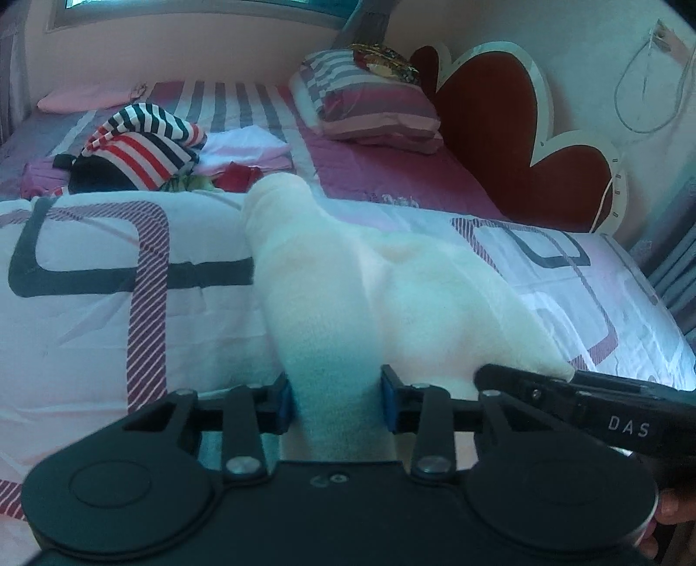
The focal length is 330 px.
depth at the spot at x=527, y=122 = 0.918 m
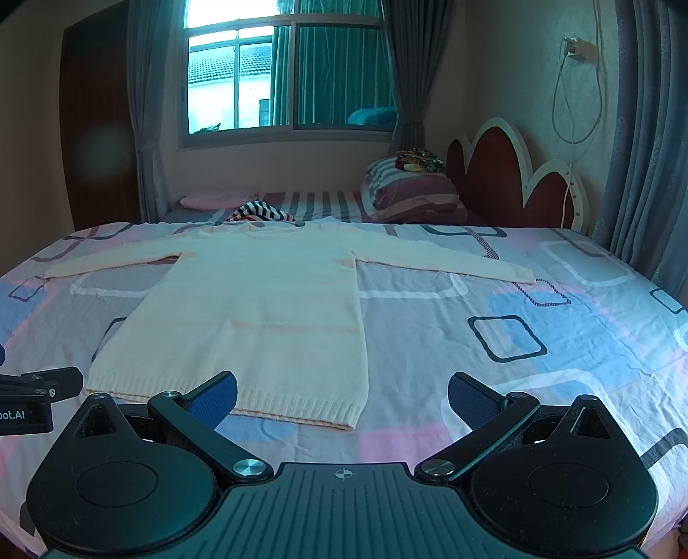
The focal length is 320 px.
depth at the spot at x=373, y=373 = 0.379 m
